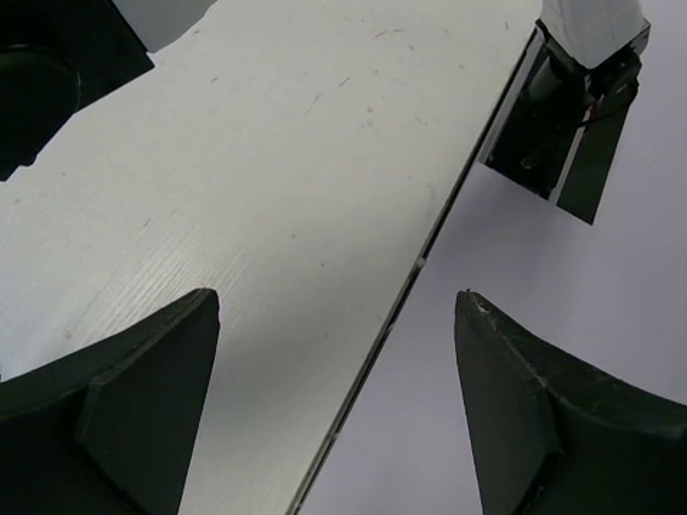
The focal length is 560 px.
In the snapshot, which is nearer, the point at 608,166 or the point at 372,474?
the point at 372,474

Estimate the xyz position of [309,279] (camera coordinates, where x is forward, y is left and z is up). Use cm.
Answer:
(46.4, 2.7, -1.8)

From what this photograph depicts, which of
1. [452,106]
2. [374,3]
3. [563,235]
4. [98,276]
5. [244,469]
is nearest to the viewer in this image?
[244,469]

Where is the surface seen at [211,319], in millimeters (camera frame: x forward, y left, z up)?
(145, 34, -16)

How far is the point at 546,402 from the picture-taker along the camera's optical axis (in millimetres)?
78

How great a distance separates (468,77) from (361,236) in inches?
8.96

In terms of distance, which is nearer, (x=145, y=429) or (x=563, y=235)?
(x=145, y=429)

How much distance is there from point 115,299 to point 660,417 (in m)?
0.423

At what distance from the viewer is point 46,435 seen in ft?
0.229

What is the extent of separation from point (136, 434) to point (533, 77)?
56.6cm

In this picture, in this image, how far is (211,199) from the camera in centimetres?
47.8

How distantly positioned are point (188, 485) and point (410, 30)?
1.590 ft

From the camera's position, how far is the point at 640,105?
0.610m

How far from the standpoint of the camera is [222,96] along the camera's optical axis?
0.522 m

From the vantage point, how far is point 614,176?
0.563 metres

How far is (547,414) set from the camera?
77 mm

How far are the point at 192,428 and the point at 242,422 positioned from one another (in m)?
0.295

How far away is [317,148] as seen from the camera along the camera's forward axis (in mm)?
516

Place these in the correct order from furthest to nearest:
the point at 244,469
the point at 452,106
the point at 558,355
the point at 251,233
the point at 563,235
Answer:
the point at 452,106
the point at 563,235
the point at 251,233
the point at 244,469
the point at 558,355

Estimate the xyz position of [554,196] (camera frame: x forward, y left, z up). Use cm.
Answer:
(53.9, -20.5, 5.9)

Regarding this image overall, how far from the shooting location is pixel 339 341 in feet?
1.471

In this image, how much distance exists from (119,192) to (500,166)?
347 millimetres

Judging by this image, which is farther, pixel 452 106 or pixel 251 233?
pixel 452 106
